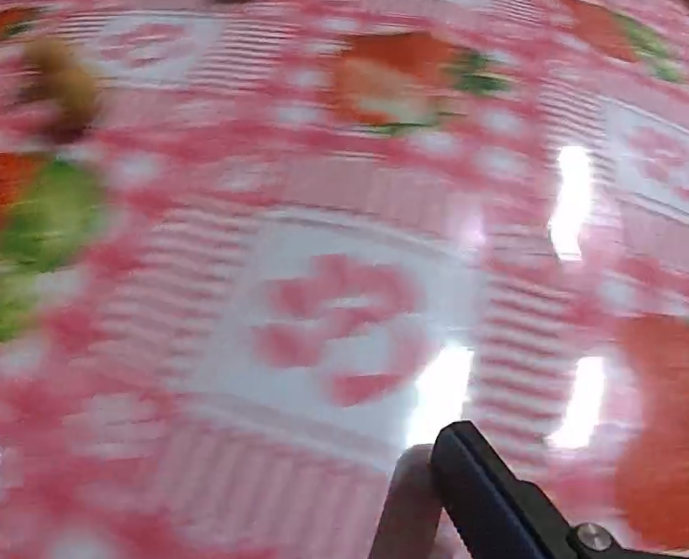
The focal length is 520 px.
<question>is the spot at (505, 65) nearer to camera compared to the spot at (314, 104)
Write 1 for yes and 0 for no.</question>
<answer>0</answer>
<question>depth of the spot at (36, 242)</question>
<answer>15.0 cm.</answer>
<question>Depth estimate for the spot at (83, 25), please.</question>
<answer>23.4 cm.</answer>
<question>Could you tell me how far apart the spot at (83, 25) and the spot at (497, 173) really are?</question>
<answer>22.6 cm.</answer>
<question>Looking at this photo, what's the depth of the spot at (433, 91)?</question>
<answer>20.8 cm.</answer>
<question>Report the depth value at the spot at (497, 173).</question>
<answer>18.2 cm.</answer>
<question>Looking at this photo, what's the depth of the spot at (365, 288)?</question>
<answer>15.0 cm.</answer>
<question>Distance of the spot at (36, 242) relative to the spot at (365, 288)?</question>
<answer>10.9 cm.</answer>
